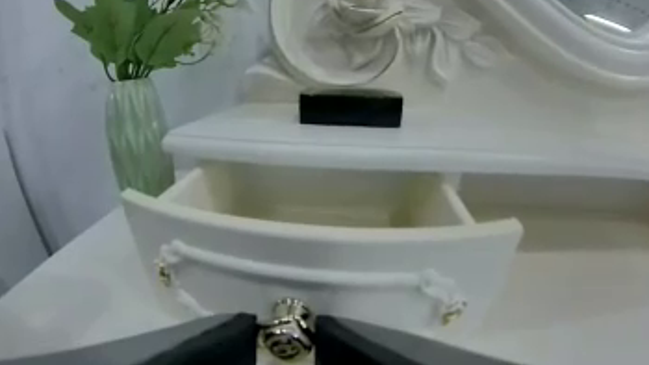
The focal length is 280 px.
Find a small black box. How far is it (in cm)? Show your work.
Location: (345, 106)
Opposite edges: (299, 108), (401, 108)
Size in the image = 401 - 299 = 102 px
Real size ~ 6.4 cm
Depth = focal length * real size / size in the image = 280 * 6.4 / 102 = 17.6 cm
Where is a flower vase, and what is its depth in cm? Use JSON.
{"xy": [134, 121], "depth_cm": 21.5}
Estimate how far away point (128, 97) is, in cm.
21.0
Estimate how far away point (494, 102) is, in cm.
22.6
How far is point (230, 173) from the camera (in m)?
0.18
